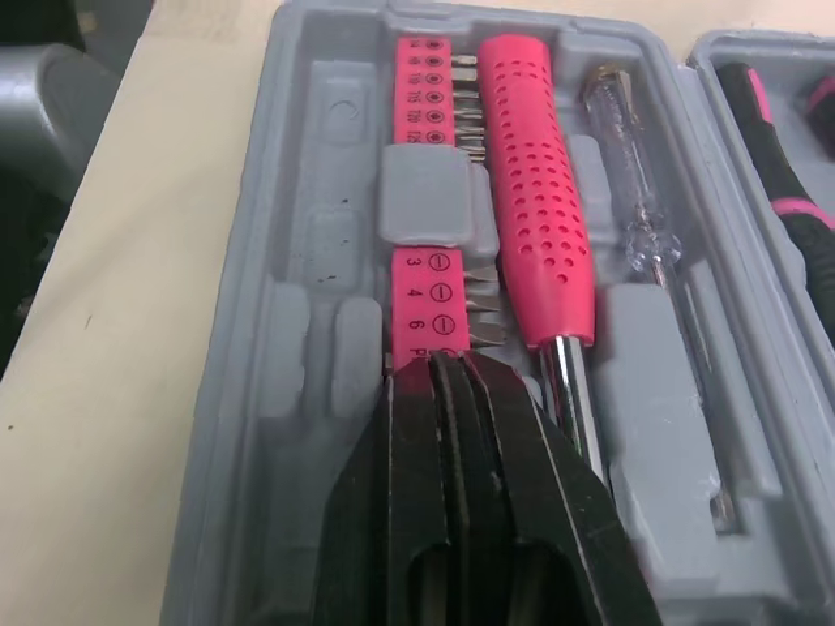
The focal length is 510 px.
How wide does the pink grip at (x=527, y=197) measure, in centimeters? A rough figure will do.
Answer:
Edge to edge, the pink grip at (x=527, y=197) spans 2 centimeters.
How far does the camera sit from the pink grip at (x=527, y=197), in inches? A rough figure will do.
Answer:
From where the picture was taken, the pink grip at (x=527, y=197) is about 5 inches away.
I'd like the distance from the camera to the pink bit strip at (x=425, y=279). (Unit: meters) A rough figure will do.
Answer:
Seen from the camera, the pink bit strip at (x=425, y=279) lies at a depth of 0.11 meters.
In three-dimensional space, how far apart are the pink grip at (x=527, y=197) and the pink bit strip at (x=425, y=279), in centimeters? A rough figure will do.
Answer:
Measured point to point, the pink grip at (x=527, y=197) and the pink bit strip at (x=425, y=279) are 3 centimeters apart.
